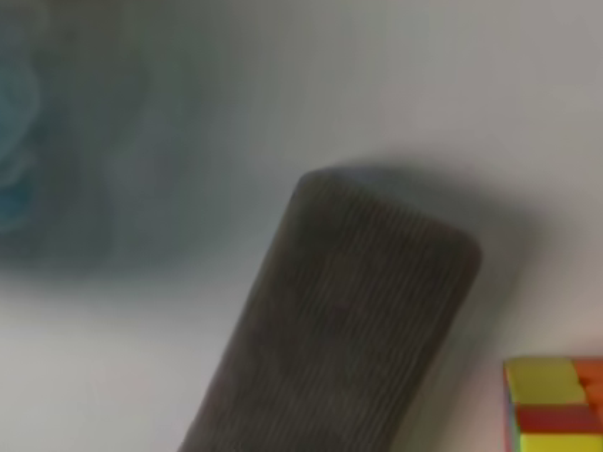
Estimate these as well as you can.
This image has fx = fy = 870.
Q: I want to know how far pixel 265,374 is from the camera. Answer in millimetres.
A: ~252 mm.
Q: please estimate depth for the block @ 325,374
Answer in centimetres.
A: ~25.1 cm.
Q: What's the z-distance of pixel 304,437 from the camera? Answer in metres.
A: ~0.253 m.
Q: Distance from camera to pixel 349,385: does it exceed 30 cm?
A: No.
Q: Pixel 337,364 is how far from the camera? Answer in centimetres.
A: ~25.0 cm.
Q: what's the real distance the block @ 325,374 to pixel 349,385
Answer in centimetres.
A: ~0.8 cm.
